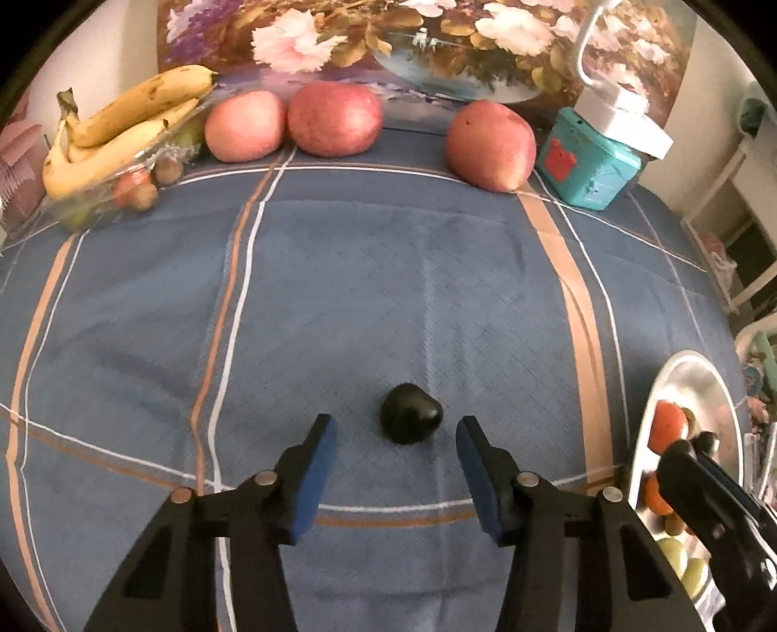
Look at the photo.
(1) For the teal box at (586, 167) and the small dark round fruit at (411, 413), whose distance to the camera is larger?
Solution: The teal box
